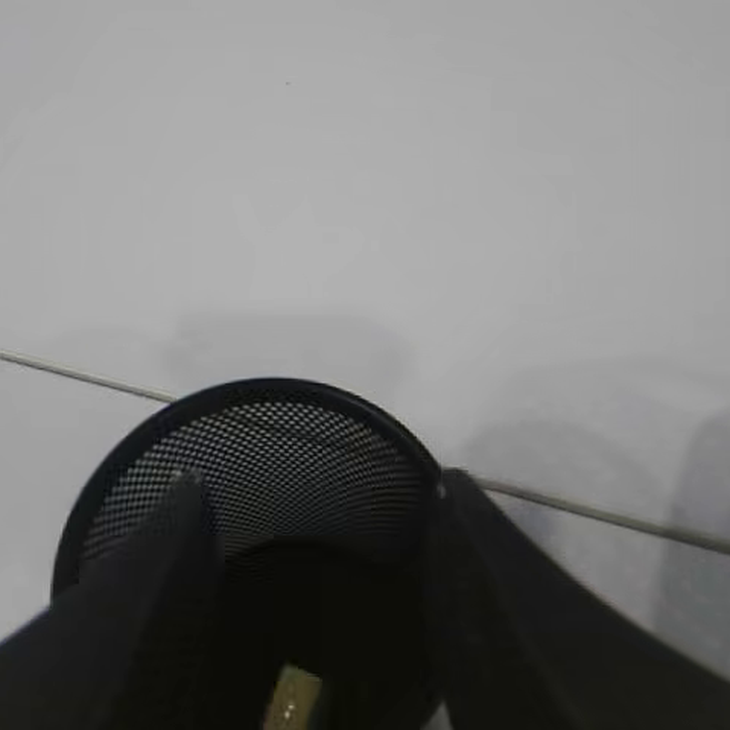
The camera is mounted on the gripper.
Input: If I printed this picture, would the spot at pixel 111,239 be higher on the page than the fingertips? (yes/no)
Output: yes
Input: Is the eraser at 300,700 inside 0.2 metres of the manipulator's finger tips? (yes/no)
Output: yes
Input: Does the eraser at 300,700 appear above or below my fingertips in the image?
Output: below
